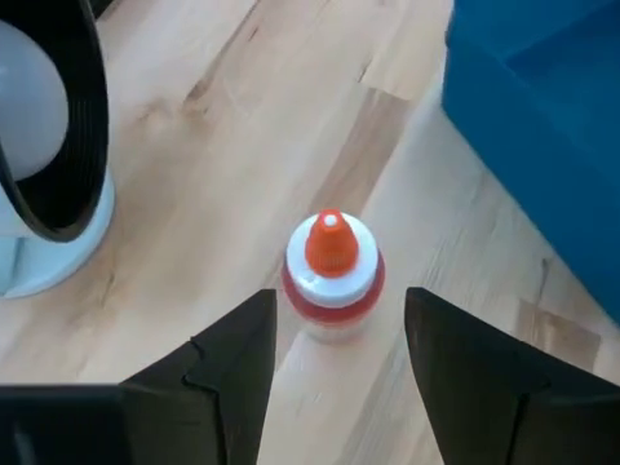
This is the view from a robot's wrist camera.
[request] Would you say the spot at pixel (522, 302) or the tiny red-topped food coloring bottle at (331, 274) is farther from the camera?
[reply] spot at pixel (522, 302)
[request] distance camera the spot at pixel (113, 439)
Report lengths in centimeters. A rough figure will do. Digits only.
[reply] 4
[request] Distance of the spot at pixel (89, 191) from the lens? Report lengths in centimeters. A rough figure will do. Digits only.
[reply] 18
[request] Say how far the tiny red-topped food coloring bottle at (331, 274) is from the spot at pixel (437, 47). Report lengths in centimeters. A rough figure will do. Digits only.
[reply] 21
